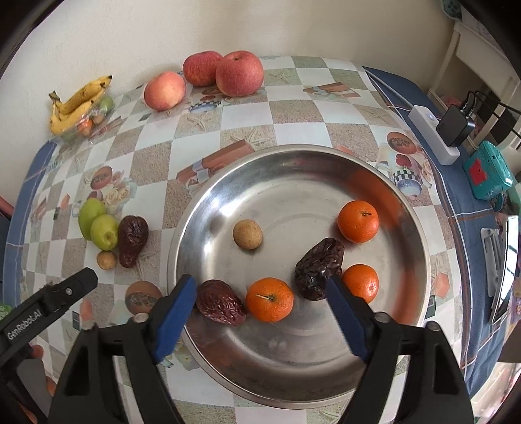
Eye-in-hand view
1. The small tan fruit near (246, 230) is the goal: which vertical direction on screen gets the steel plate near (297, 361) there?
Up.
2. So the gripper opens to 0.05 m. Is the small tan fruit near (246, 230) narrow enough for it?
Yes.
